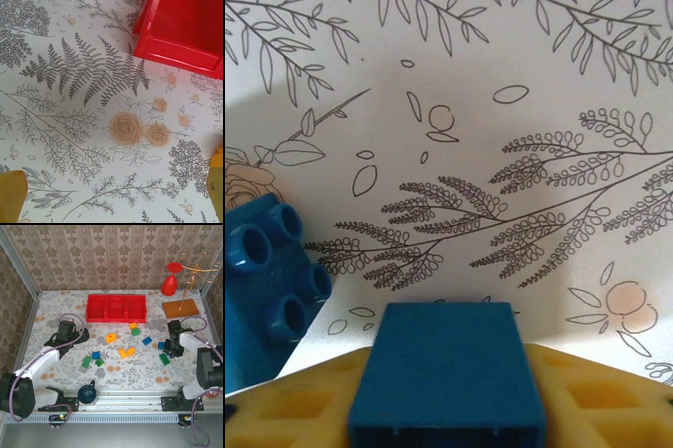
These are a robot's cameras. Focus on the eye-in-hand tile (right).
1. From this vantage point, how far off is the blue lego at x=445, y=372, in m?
0.070m from the camera.
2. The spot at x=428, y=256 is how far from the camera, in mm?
Estimated at 94mm.
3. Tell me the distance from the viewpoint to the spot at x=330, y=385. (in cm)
7.0cm from the camera.
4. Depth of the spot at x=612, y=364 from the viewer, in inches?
About 4.1in.
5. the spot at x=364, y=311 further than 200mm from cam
nope
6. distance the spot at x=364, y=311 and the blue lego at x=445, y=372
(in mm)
I'd say 37mm.
